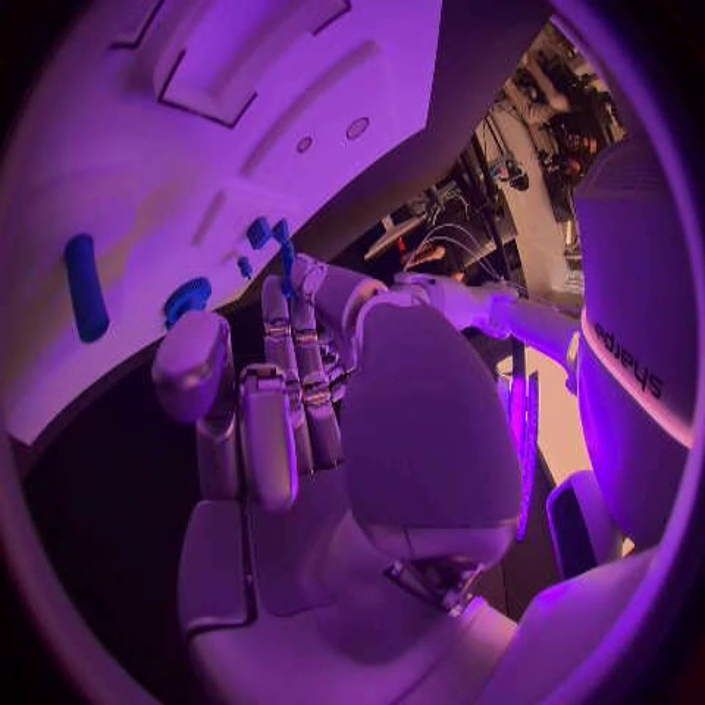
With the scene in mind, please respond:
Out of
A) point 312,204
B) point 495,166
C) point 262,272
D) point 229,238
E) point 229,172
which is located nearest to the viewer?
point 229,172

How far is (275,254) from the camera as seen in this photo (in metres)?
0.292

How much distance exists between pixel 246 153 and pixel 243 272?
0.121 m

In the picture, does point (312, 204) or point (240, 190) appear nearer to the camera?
point (240, 190)

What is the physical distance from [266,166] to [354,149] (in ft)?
0.319

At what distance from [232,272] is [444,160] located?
0.479 m

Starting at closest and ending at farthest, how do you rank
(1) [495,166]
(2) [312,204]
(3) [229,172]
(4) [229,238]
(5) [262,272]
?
(3) [229,172]
(4) [229,238]
(2) [312,204]
(5) [262,272]
(1) [495,166]

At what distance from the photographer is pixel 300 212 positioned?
0.221 metres

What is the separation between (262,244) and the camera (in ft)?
0.572

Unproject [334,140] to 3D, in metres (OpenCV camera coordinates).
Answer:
(-0.011, -0.140, 0.127)

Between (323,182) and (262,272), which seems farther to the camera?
(262,272)

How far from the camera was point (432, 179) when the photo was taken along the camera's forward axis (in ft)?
1.522

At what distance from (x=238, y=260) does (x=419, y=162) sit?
343mm

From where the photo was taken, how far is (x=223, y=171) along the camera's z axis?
9.2cm

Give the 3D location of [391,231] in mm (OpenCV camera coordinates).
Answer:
(350, -773, 1444)

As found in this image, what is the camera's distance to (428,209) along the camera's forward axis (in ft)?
4.102

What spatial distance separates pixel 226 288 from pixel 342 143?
0.759 feet

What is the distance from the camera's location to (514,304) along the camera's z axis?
0.390m

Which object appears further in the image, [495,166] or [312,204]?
[495,166]

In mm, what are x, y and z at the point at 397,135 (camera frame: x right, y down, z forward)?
(58, -201, 172)

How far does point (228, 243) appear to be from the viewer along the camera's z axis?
164 mm

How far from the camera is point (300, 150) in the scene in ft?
0.382

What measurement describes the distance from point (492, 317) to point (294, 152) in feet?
1.701
